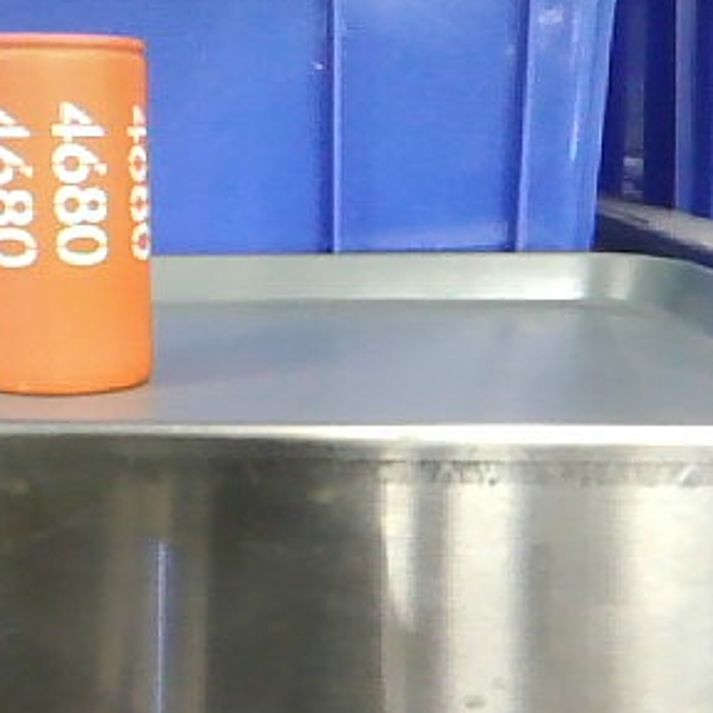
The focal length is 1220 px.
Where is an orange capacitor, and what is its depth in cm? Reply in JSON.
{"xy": [53, 206], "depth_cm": 27.6}
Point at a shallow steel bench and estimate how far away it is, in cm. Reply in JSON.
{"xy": [446, 595], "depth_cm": 19.2}
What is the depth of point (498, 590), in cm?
19.2
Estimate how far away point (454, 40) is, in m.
0.426
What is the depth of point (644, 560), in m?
0.191
